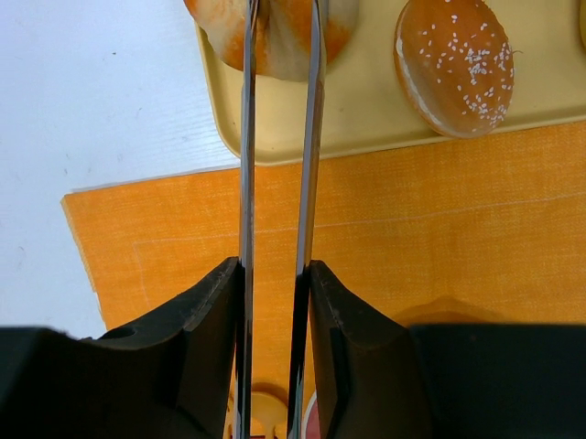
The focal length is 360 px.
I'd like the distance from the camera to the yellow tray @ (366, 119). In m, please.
0.228 metres.
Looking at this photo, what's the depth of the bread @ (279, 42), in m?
0.181 metres.
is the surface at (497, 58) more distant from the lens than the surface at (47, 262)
No.
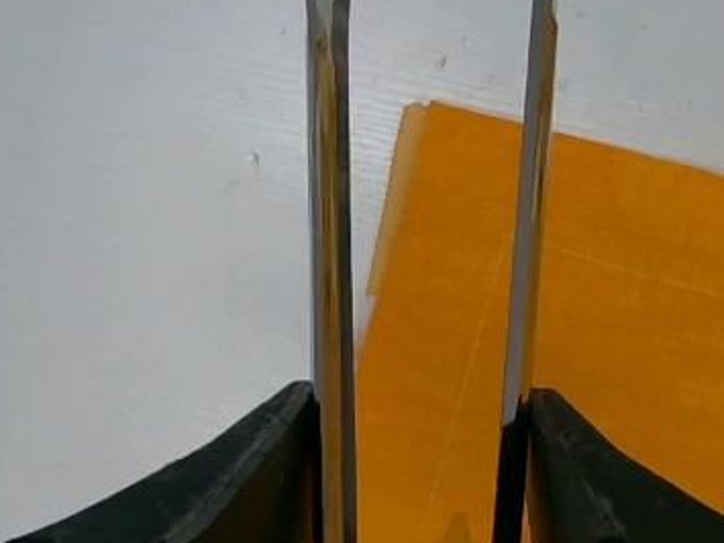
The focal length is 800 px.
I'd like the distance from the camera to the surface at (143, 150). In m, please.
0.355 metres.
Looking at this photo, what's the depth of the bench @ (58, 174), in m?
0.362 metres.
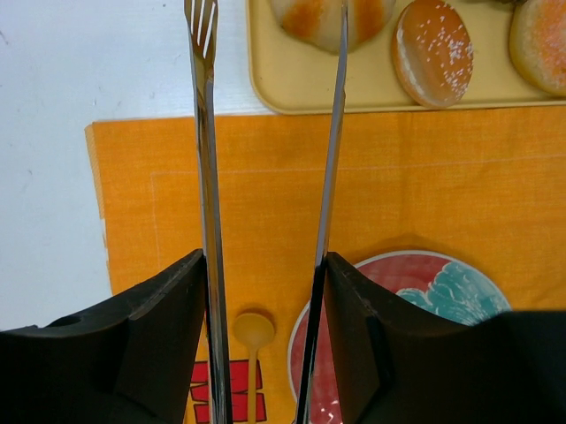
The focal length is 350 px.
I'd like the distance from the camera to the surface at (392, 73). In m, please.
0.289 metres.
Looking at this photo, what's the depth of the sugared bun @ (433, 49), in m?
0.246 metres.
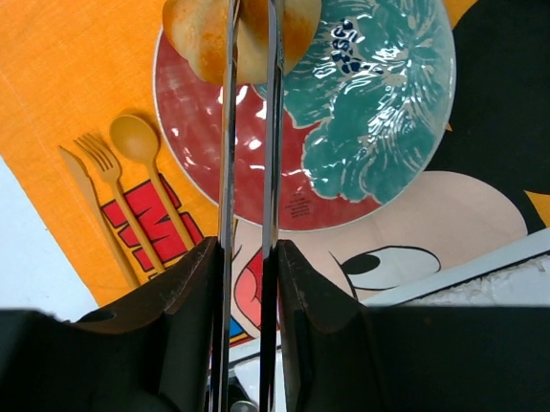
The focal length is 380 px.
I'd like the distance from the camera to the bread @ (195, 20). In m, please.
0.181 metres.
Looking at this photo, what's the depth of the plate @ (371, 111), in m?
0.280 metres.
